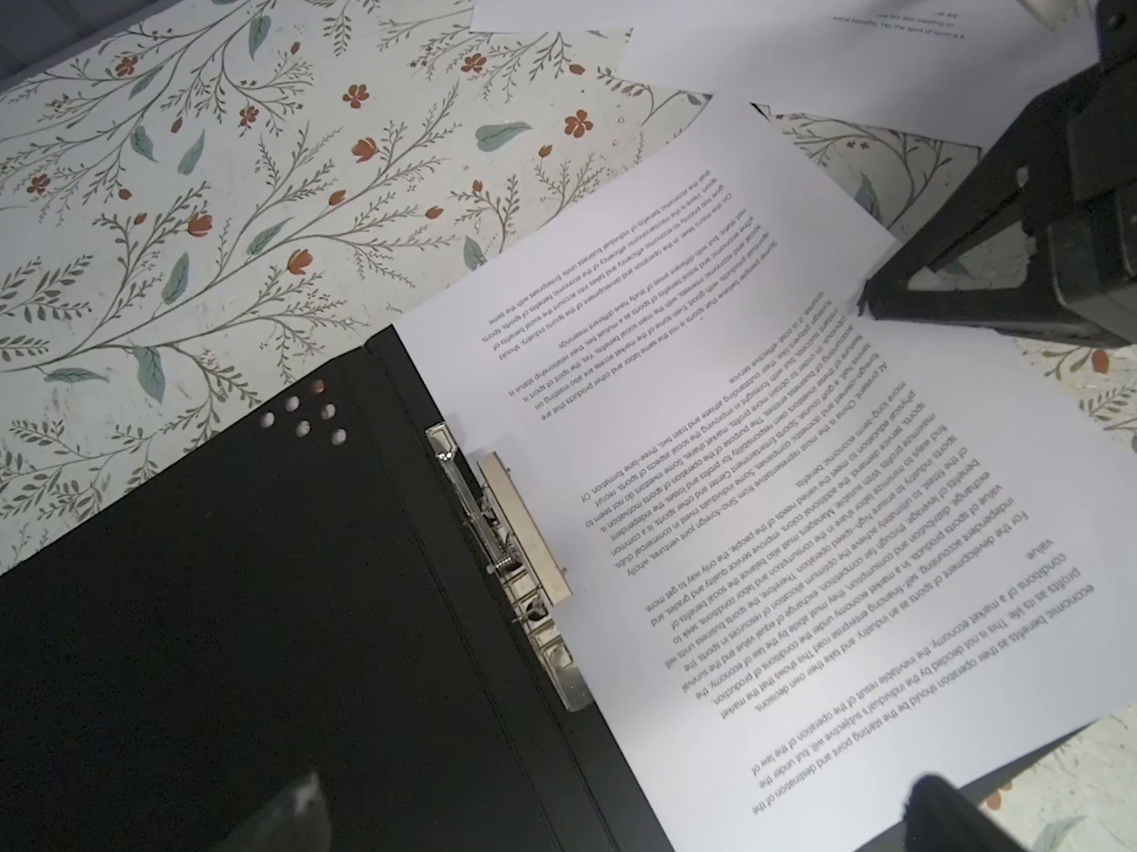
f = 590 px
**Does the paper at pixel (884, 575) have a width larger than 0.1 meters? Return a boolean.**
True

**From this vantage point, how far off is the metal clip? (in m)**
0.264 meters

